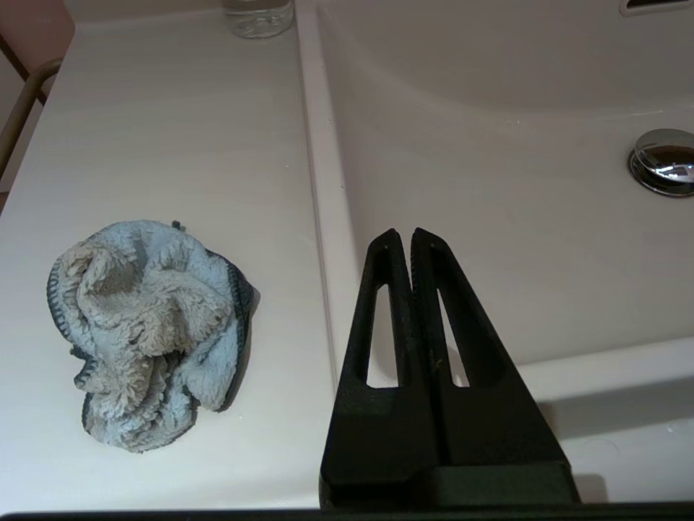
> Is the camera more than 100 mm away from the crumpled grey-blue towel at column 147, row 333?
Yes
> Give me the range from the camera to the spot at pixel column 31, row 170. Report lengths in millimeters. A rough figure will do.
372 mm
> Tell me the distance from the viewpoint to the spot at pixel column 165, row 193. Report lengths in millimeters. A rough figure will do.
349 mm
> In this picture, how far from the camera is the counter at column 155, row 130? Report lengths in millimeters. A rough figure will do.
395 mm
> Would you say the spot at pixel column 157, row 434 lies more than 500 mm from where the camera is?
No
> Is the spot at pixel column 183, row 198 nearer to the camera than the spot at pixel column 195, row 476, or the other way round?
The spot at pixel column 195, row 476
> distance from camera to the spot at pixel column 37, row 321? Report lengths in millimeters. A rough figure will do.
285 mm
